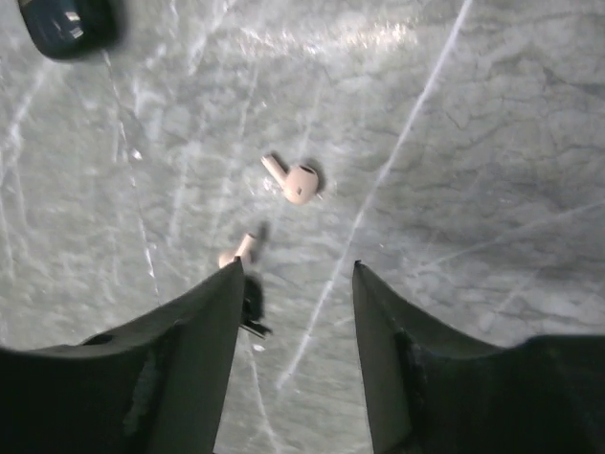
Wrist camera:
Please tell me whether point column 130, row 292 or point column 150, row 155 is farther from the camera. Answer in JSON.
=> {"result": "point column 130, row 292"}
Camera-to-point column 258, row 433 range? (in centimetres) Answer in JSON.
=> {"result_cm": 28.2}
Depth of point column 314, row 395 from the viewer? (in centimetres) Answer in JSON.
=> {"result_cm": 24.0}
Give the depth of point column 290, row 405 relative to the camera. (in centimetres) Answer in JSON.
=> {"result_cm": 25.4}
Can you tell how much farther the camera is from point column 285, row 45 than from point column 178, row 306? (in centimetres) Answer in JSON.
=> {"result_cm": 6.6}
